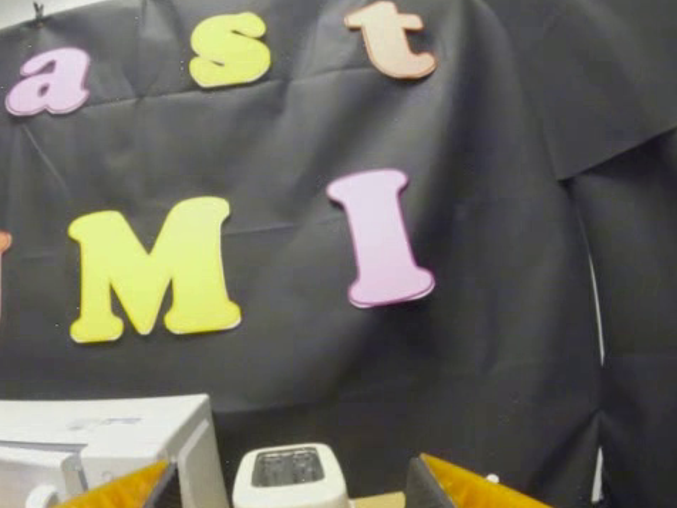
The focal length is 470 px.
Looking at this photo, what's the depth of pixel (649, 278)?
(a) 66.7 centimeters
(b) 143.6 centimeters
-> a
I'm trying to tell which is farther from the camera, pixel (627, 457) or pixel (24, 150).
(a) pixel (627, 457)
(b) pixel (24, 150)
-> b
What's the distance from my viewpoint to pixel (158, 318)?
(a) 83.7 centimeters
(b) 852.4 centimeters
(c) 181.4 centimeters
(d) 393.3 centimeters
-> a
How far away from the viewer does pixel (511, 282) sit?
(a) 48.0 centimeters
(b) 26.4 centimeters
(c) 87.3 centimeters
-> c
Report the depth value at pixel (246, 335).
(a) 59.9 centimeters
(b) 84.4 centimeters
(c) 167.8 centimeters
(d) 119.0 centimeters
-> b
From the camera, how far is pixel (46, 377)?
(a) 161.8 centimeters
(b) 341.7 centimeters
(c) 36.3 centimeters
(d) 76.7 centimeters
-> d
